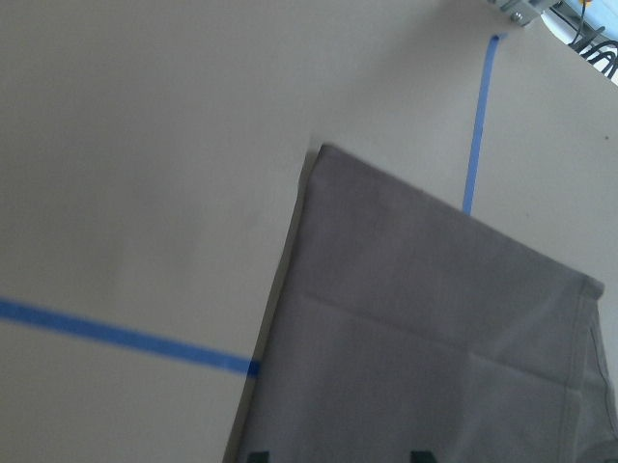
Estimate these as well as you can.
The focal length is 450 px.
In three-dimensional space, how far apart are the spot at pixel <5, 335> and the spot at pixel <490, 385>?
Approx. 13.0 in
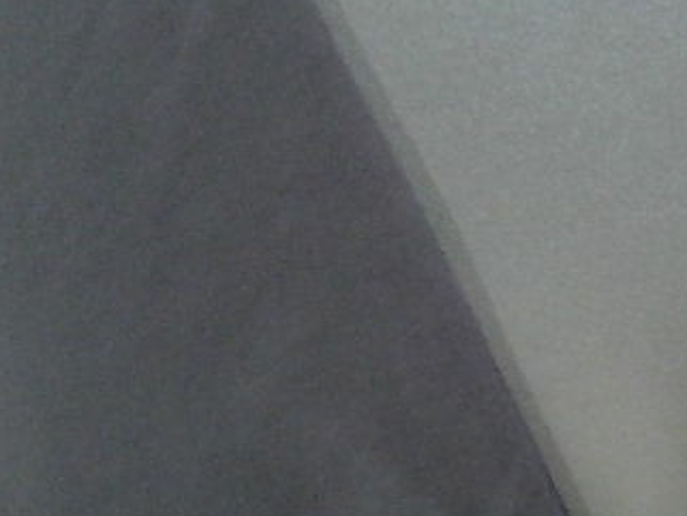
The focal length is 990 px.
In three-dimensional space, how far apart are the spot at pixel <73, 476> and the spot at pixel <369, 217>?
Approx. 3.2 in
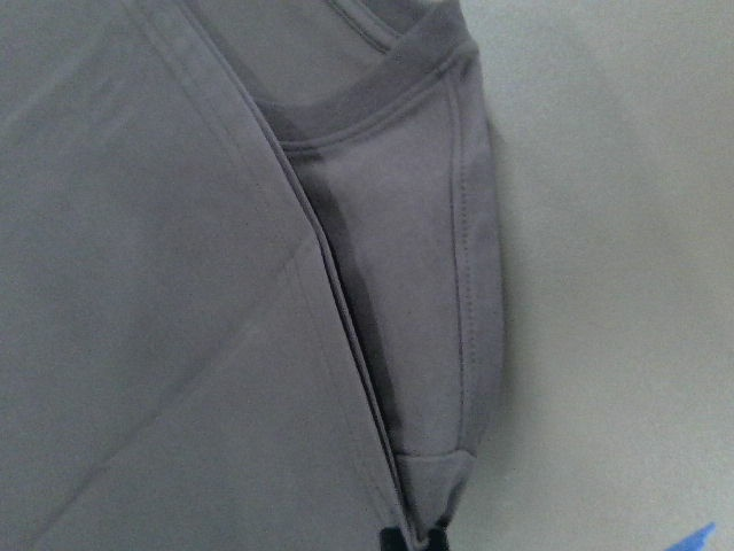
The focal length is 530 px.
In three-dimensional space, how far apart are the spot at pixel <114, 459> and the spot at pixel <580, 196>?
Approx. 9.9 in
